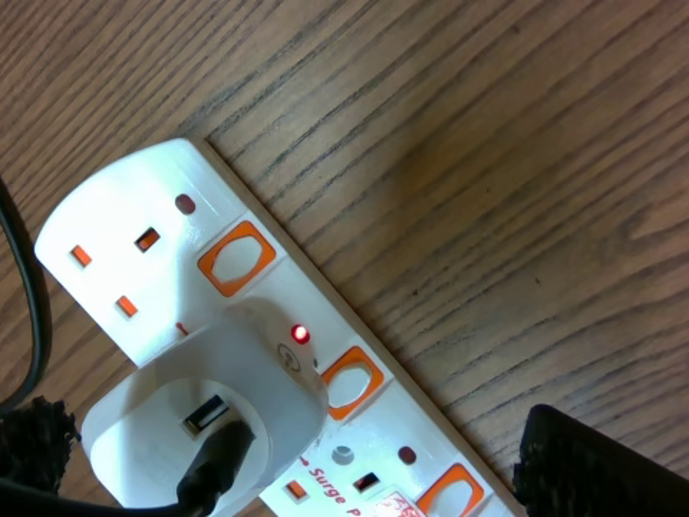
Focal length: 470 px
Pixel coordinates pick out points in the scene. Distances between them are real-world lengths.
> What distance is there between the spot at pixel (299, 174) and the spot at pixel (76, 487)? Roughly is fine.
17 cm
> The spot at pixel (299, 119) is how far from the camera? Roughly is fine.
Roughly 16 cm from the viewpoint.
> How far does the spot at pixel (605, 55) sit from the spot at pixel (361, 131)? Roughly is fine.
It's about 8 cm.
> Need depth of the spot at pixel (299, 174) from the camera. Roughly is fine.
It's 16 cm away.
